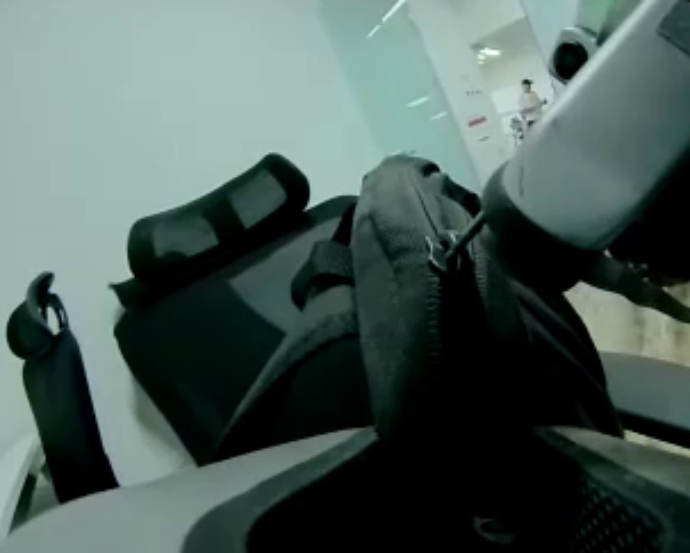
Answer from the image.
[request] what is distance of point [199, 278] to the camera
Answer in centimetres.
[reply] Estimated at 67.0 centimetres.
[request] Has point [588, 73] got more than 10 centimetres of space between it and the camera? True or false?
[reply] false
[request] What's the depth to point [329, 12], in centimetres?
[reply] Somewhere near 230.5 centimetres.
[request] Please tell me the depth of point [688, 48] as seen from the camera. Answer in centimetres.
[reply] Roughly 3.9 centimetres from the viewpoint.
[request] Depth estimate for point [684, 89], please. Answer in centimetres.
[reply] Estimated at 4.1 centimetres.
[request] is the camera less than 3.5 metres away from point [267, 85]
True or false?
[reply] true
